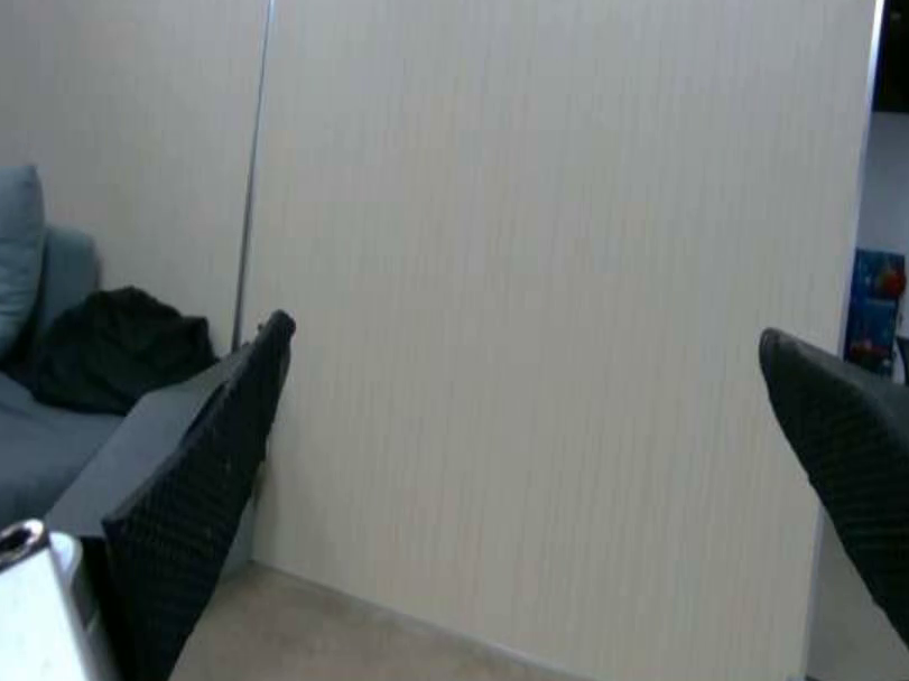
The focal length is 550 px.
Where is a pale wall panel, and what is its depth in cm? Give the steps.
Position in the image: (550, 286)
Opposite edges: (250, 274), (839, 328)
Size in pixels = √((839 − 250)² + (328 − 274)²) = 591 px
Real size ≈ 127.1 cm
Distance = focal length × real size / size in pixels = 550 × 127.1 / 591 = 118.3 cm
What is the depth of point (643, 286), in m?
1.106
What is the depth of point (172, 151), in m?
1.372
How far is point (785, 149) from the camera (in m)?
1.040
